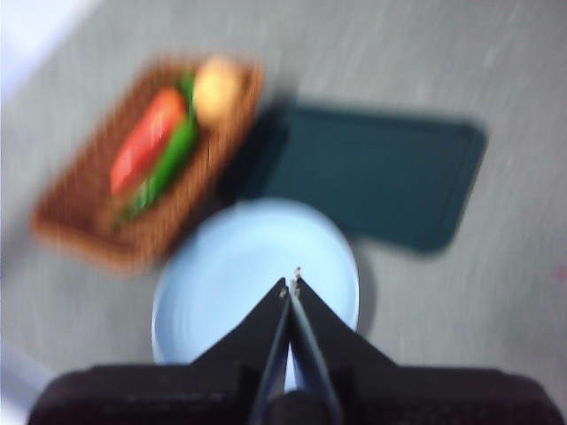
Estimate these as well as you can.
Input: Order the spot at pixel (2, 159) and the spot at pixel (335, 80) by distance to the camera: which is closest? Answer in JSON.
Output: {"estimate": "spot at pixel (335, 80)"}
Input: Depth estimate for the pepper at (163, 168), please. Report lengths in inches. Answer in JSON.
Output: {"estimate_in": 19.0}
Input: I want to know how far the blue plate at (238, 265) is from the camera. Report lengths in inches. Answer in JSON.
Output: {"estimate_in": 16.4}
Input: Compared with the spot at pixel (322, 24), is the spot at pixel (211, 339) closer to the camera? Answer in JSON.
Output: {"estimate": true}
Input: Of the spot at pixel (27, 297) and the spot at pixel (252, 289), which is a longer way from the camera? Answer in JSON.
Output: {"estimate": "spot at pixel (27, 297)"}
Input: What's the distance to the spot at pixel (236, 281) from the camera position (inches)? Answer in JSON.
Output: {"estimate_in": 16.1}
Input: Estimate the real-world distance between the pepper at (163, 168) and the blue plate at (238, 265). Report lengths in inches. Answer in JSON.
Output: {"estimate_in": 6.3}
